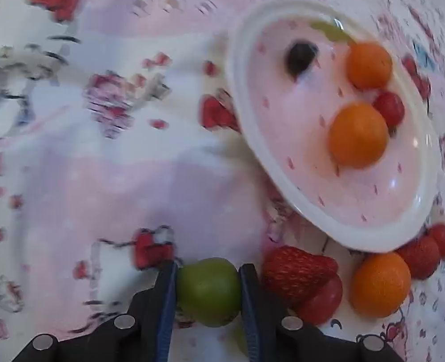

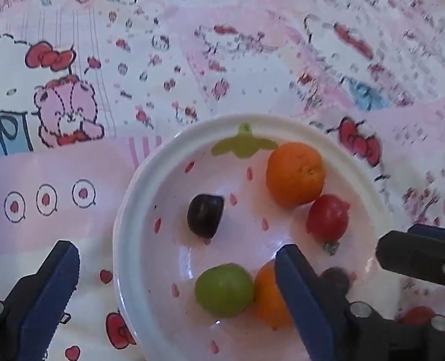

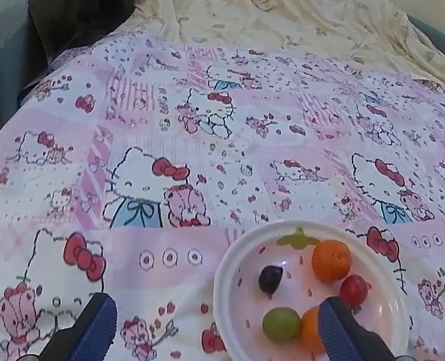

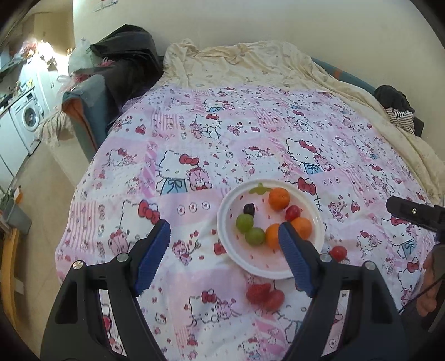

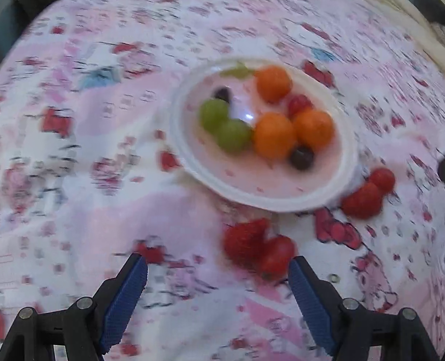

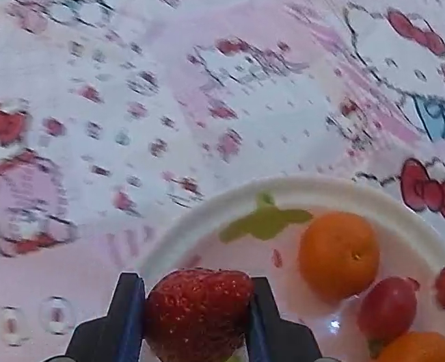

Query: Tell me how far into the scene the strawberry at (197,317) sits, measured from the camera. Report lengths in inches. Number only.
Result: 4.2
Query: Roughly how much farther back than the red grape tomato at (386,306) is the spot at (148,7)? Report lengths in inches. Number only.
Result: 4.3
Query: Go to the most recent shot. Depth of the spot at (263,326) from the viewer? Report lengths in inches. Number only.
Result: 3.7
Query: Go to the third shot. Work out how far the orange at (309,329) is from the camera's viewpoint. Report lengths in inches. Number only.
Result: 9.2
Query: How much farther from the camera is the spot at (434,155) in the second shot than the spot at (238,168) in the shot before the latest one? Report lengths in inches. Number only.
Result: 2.5
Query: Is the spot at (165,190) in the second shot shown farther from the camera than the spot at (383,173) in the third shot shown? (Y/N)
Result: N
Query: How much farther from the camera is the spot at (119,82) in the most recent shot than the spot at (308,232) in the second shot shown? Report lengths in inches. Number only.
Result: 1.7
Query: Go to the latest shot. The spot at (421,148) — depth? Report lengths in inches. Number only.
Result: 9.5
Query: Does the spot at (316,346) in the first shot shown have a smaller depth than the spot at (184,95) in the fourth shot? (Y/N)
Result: Y
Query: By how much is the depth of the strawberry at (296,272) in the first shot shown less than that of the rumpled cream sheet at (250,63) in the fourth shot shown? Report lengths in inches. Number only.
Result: 37.3
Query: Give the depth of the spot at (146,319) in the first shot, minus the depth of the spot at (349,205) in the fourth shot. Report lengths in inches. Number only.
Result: -9.5
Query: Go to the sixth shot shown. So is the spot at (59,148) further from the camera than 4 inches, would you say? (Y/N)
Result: Y
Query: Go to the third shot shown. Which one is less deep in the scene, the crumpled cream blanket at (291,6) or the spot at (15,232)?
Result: spot at (15,232)
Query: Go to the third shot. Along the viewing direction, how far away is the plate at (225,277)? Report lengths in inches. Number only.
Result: 10.6
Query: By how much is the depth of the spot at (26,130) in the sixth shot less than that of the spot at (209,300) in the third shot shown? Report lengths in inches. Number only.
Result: 1.6
